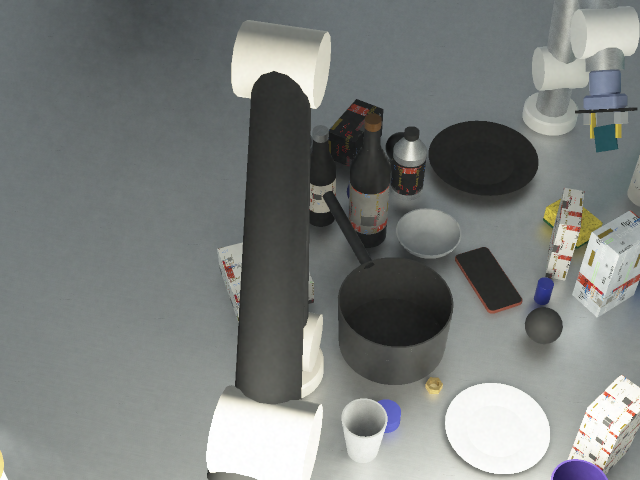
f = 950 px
real distance point 354,379 to point 244,61: 0.69 m
proximity winner the tile at 605,138 vs point 608,469: point 608,469
which farther point 244,61 or the box at 350,131: the box at 350,131
